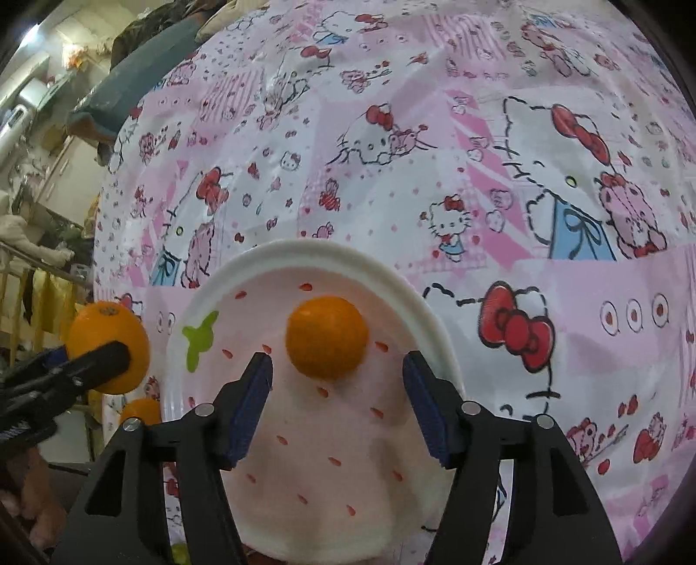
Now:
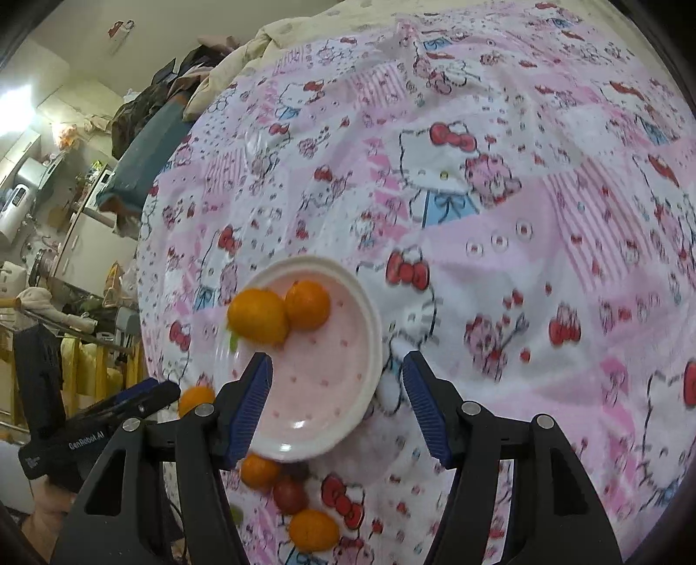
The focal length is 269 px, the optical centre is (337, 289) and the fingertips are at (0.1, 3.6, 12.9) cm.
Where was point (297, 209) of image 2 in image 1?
[328, 161]
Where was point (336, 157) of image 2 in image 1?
[400, 100]
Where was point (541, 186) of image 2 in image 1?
[685, 257]
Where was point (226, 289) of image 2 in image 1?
[194, 264]
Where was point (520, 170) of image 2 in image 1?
[667, 223]
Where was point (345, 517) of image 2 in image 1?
out of view
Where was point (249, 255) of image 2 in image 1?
[236, 217]
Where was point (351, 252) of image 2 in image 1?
[419, 257]
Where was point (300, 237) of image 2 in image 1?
[325, 207]
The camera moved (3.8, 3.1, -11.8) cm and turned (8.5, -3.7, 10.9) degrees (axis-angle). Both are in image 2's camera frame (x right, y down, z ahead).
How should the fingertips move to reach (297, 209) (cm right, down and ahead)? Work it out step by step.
In image 1: (328, 161)
Lens distortion: small
Without the rotation = (328, 161) rotated by (-8.5, 3.7, -10.9) degrees = (326, 209)
Disparity in x = 326 - 297 = 29 px
Pixels from centre = 326 - 337 = -11 px
Depth = (focal length * move right - pixels from centre * move ahead) / disparity = (269 * 3.8 - (-11) * (-11.8)) / 29 = (1022.2 - 129.8) / 29 = 892.4 / 29 = 30.8 cm
Right of the camera ~ -4.7 cm
Down from the camera ~ -9.4 cm
Offset = (right, down, depth) - fingertips = (-4.7, -9.4, 30.8) - (0.1, 3.6, 12.9) = (-4.8, -13.0, 17.9) cm
Between the fingers? no
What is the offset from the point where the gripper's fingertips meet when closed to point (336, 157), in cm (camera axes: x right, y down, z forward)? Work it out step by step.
In image 1: (400, 100)
Lens distortion: too large to triangulate
Depth by eye ~ 30.5 cm
Right of the camera ~ -0.2 cm
Down from the camera ~ -16.3 cm
Offset = (right, down, depth) - fingertips = (-0.2, -16.3, 30.5) - (0.1, 3.6, 12.9) = (-0.3, -19.9, 17.6) cm
Between the fingers? no
